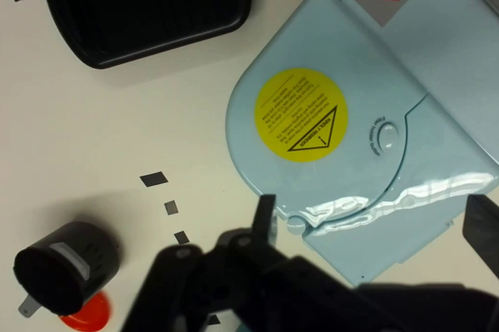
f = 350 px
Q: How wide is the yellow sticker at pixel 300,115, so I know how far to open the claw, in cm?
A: approx. 6.4 cm
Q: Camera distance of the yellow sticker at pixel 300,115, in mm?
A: approx. 238 mm
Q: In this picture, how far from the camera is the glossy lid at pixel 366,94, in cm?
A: approx. 22.7 cm
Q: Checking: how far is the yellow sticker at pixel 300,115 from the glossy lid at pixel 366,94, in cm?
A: approx. 4.5 cm
